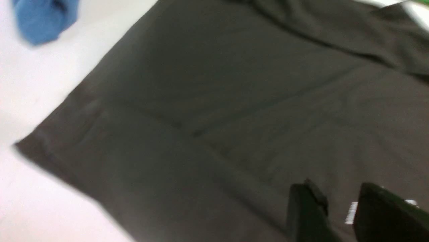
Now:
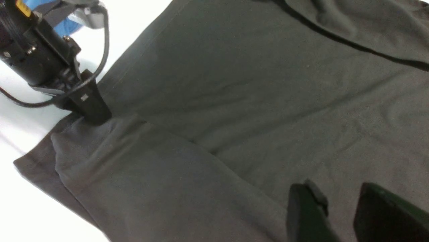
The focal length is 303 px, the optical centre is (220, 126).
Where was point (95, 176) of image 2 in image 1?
[87, 158]
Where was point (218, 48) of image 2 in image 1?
[199, 44]
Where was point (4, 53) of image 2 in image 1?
moved
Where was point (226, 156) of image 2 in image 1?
[208, 138]
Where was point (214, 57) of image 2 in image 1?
[196, 52]
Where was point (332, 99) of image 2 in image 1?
[300, 88]
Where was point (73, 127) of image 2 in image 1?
[63, 115]
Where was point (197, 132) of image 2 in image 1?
[181, 118]
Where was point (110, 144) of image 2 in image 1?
[100, 129]
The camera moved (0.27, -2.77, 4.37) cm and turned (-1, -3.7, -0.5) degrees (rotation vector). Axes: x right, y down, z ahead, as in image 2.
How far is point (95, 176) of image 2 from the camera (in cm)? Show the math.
In image 1: (87, 158)
Lens distortion: small
With the camera's turn undone = (87, 158) rotated by (1, 3.7, 0.5) degrees = (110, 151)
Shift in y = 151 - 176 = -25 px
Pixels from centre = 151 - 126 = 25 px
Depth = (focal length * move down - pixels from centre * move ahead) / shift = (303 * (-2.77) - 25 * 4.37) / (-25) = (-839.31 - 109.25) / (-25) = -948.56 / (-25) = 37.9 cm
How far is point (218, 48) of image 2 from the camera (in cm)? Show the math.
In image 1: (199, 44)
Lens distortion: small
With the camera's turn undone = (199, 44) rotated by (1, 3.7, 0.5) degrees = (219, 38)
Shift in y = 38 - 48 = -10 px
Pixels from centre = 38 - 126 = -88 px
Depth = (focal length * move down - pixels from centre * move ahead) / shift = (303 * (-2.77) - (-88) * 4.37) / (-10) = (-839.31 - (-384.56)) / (-10) = -454.75 / (-10) = 45.5 cm
